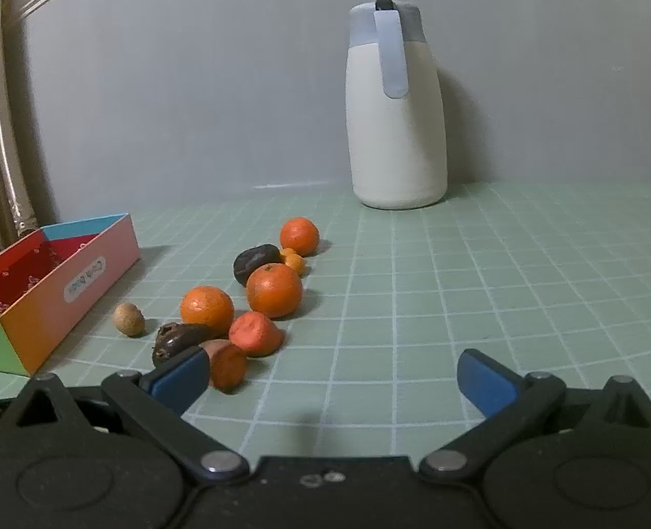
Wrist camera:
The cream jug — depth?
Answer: Around 42.2 cm
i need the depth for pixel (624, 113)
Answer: Around 46.3 cm
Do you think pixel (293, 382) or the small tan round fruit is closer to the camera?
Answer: Pixel (293, 382)
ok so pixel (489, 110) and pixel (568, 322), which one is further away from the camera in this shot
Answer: Pixel (489, 110)
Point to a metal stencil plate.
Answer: I can't see the metal stencil plate here.
